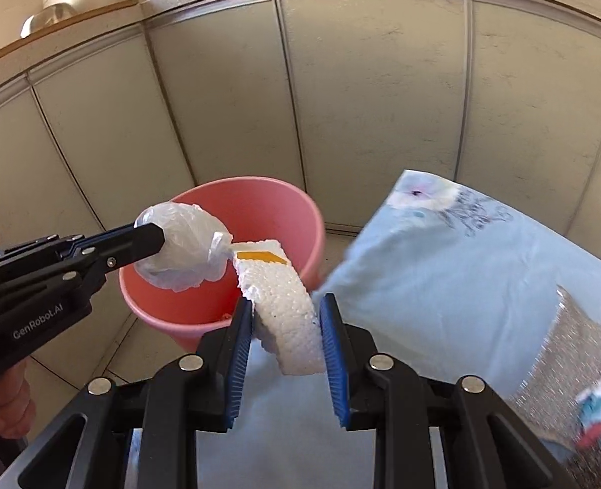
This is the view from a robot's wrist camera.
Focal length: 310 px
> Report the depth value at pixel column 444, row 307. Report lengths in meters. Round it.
Roughly 0.23 m
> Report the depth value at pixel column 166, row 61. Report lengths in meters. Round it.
Roughly 0.66 m
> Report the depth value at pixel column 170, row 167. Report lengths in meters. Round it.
Roughly 0.84 m
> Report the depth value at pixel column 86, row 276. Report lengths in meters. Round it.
Roughly 0.12 m
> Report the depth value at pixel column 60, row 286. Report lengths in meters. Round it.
Roughly 0.10 m
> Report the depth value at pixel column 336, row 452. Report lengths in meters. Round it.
Roughly 0.17 m
